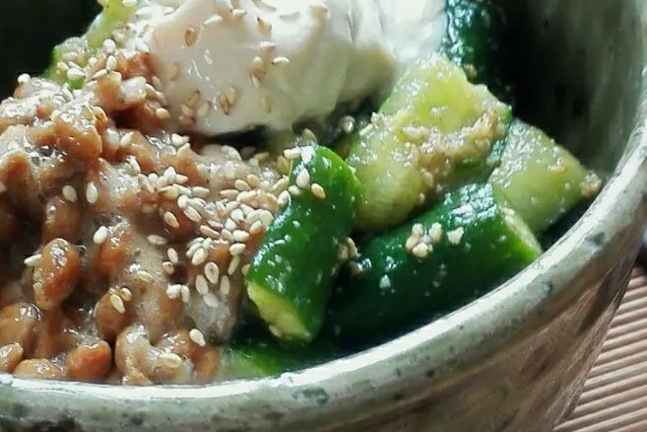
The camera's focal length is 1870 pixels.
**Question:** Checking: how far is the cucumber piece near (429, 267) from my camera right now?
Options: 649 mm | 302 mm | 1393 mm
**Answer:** 302 mm

